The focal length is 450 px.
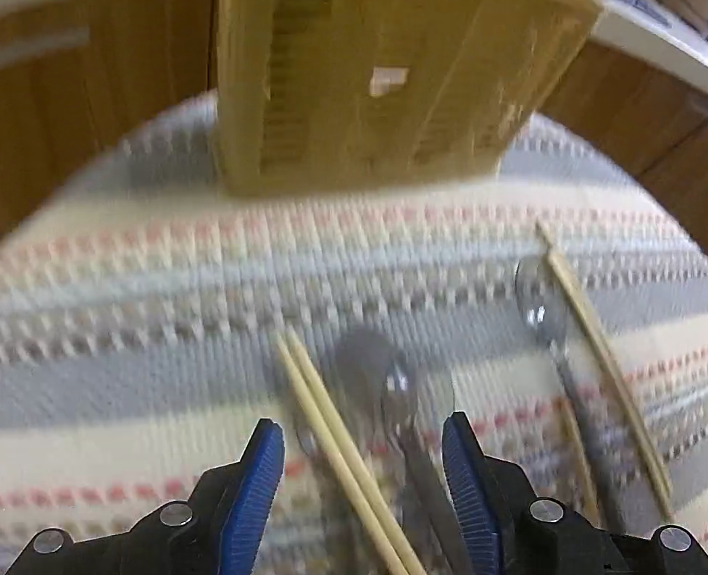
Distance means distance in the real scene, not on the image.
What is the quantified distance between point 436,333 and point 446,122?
11.3 cm

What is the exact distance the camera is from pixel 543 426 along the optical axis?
8.29 inches

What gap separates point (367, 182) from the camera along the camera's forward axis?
254mm

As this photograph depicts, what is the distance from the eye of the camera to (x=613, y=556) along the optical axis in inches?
2.42

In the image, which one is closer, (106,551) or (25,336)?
(106,551)

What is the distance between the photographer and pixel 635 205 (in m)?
0.328

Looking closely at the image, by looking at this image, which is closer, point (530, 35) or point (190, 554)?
point (190, 554)

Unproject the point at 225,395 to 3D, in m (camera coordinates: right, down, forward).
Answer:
(-0.057, 0.047, 0.186)

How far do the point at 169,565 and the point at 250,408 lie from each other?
0.128m

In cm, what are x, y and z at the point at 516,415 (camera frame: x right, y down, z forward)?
(8.3, 6.5, 21.1)

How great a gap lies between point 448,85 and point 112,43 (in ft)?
0.930

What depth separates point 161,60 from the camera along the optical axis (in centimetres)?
32.7

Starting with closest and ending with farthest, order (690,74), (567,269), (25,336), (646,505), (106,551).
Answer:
(106,551), (25,336), (646,505), (567,269), (690,74)

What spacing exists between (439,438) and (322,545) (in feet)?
0.241

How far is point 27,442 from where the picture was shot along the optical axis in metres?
0.152

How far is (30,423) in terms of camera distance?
0.157 m

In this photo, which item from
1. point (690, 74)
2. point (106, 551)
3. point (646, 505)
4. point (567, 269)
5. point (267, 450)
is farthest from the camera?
point (690, 74)

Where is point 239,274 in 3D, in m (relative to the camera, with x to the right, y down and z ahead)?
(-0.057, -0.007, 0.216)

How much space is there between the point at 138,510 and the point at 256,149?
0.571 ft

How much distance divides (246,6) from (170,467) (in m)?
0.185

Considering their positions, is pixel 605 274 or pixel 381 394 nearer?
pixel 381 394

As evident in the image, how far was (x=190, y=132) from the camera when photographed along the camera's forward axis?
0.256 metres

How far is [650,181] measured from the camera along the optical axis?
2.498ft
